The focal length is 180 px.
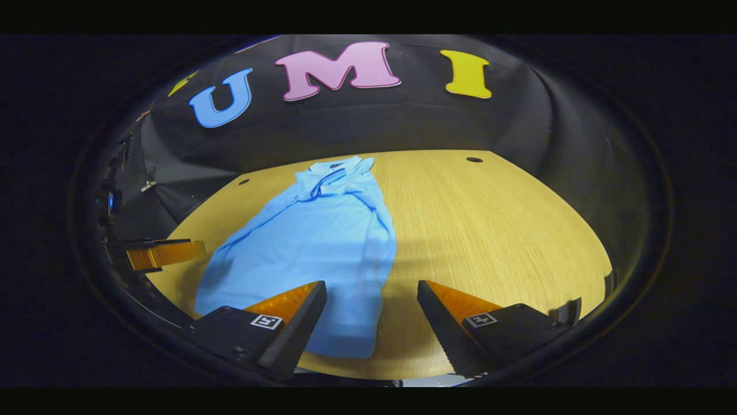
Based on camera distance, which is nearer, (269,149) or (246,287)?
(246,287)

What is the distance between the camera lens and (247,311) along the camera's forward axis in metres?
0.069

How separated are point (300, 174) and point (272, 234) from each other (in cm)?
32.0

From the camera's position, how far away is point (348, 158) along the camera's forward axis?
60.5 centimetres

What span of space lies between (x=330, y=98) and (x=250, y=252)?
1.845 feet

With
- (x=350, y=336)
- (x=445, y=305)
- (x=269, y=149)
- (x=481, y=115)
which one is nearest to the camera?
(x=445, y=305)

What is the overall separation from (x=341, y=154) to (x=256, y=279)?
24.56 inches

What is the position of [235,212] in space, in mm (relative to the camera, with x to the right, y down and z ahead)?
(-405, -29, 403)

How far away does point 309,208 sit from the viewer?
1.196 feet

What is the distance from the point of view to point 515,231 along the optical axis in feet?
0.695

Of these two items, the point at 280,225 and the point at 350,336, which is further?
the point at 280,225

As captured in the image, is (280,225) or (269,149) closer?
(280,225)

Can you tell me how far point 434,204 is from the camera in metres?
0.312

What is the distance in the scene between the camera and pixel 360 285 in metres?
0.192

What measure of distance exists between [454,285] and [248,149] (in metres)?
0.908

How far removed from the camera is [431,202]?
31.9cm

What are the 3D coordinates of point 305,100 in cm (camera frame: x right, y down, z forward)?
(-21.9, -47.4, 41.2)

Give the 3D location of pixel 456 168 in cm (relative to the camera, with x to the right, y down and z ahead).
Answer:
(25.8, -17.6, 44.2)

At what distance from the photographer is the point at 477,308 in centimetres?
8.0

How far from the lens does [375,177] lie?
1.468ft

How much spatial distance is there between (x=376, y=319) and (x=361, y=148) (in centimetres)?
66.0

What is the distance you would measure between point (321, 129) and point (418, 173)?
16.30 inches

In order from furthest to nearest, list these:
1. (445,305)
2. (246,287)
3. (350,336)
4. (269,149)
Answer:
1. (269,149)
2. (246,287)
3. (350,336)
4. (445,305)
